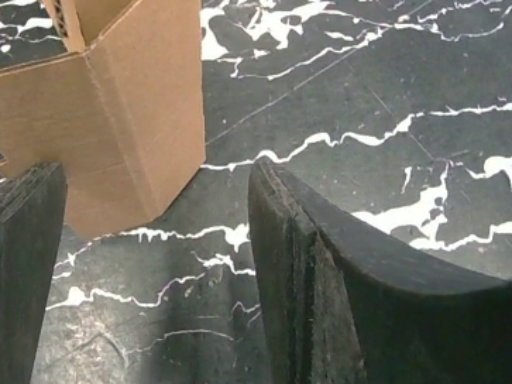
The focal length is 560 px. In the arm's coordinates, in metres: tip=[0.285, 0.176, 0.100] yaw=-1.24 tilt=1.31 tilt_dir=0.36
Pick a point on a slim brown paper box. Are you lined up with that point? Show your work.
Slim brown paper box: at (110, 109)
Spot straight below the gripper: (179, 241)
Error right in the picture ≈ -0.007 m
Error up in the picture ≈ 0.010 m
Picture right, in the arm's axes = (cos(yaw), sin(yaw)) = (cos(-1.24), sin(-1.24)) = (0.325, -0.946)
Picture up, in the arm's axes = (-sin(yaw), cos(yaw)) = (0.946, 0.325)
Move = error right × picture right + error up × picture up = -0.007 × (0.325, -0.946) + 0.010 × (0.946, 0.325) = (0.007, 0.010) m
New position = tip + move = (0.285, 0.176) + (0.007, 0.010) = (0.292, 0.186) m
Distance to move = √(0.007² + 0.010²) = 0.012 m
Lined up (within 0.02 m)? 0.012 < 0.02, so yes
